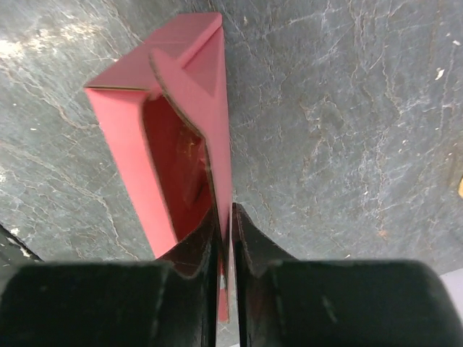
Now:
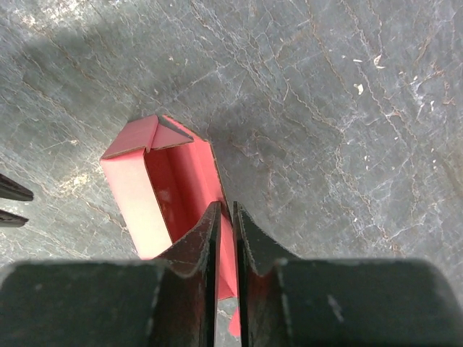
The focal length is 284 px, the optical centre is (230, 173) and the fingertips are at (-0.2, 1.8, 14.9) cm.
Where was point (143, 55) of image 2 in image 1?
out of view
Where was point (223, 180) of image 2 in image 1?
[273, 140]
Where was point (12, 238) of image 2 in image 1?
[6, 167]
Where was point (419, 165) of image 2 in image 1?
[438, 155]
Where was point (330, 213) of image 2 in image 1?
[349, 185]
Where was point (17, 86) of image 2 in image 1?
out of view
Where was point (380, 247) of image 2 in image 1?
[370, 216]
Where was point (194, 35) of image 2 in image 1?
out of view
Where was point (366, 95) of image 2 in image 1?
[440, 82]
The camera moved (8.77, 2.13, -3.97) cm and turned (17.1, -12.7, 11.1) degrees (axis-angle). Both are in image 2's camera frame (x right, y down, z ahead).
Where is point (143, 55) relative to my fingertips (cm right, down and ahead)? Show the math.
In image 1: out of view, so can't triangulate
Depth ≈ 19.9 cm
Right of the camera = (x - centre x) × depth / focal length = (143 - 230) × 19.9 / 284 = -6.1 cm
Down from the camera = (y - centre y) × depth / focal length = (55 - 173) × 19.9 / 284 = -8.3 cm
Offset = (right, down, depth) - fingertips = (-6.1, -8.3, 19.9) - (-0.2, 1.8, 14.9) = (-5.9, -10.1, 5.0) cm
Would the fingertips close on that exact spot? no
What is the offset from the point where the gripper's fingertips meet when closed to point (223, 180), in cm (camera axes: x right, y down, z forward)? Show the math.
In image 1: (273, 140)
Lens distortion: small
With the camera's turn undone = (273, 140) rotated by (-17.1, 12.7, -11.1) degrees = (342, 211)
Disparity in x = 342 - 223 = 119 px
Pixels from centre = 342 - 230 = 112 px
Depth = (focal length × move right - pixels from centre × move ahead) / disparity = (284 × 8.77 - 112 × (-3.97)) / 119 = (2490.68 - (-444.64)) / 119 = 2935.32 / 119 = 24.7 cm
Right of the camera = (x - centre x) × depth / focal length = (223 - 230) × 24.7 / 284 = -0.6 cm
Down from the camera = (y - centre y) × depth / focal length = (180 - 173) × 24.7 / 284 = 0.6 cm
Offset = (right, down, depth) - fingertips = (-0.6, 0.6, 24.7) - (-0.2, 1.8, 14.9) = (-0.4, -1.2, 9.8) cm
Would the fingertips close on that exact spot? no
